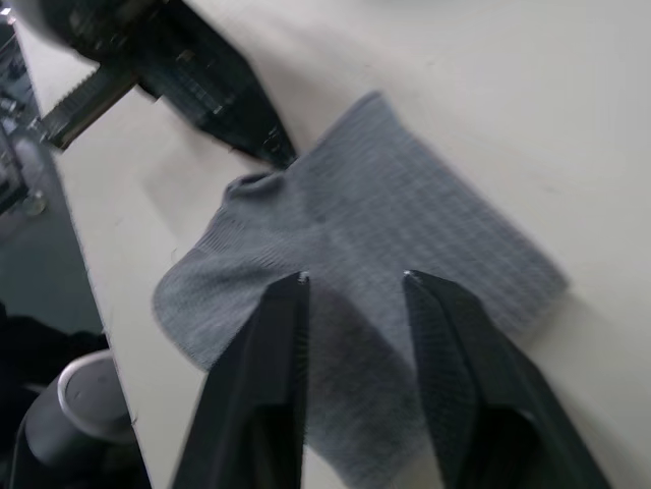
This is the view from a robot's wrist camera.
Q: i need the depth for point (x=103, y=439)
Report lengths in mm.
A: Around 281 millimetres.
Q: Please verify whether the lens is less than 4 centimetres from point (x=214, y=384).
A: no
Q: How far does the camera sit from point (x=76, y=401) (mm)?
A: Roughly 285 millimetres from the viewpoint.
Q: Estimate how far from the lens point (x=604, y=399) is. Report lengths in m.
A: Approximately 0.098 metres.
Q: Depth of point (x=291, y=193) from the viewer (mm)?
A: 141 millimetres or so.
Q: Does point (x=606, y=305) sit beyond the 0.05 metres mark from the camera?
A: yes
